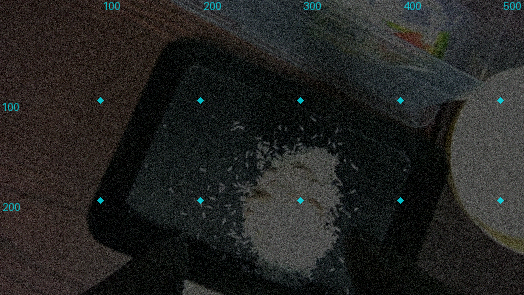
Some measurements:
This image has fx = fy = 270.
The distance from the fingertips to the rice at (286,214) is 16 centimeters.
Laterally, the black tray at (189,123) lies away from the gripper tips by 7 centimeters left.
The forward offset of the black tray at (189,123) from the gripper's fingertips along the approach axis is 17 centimeters.
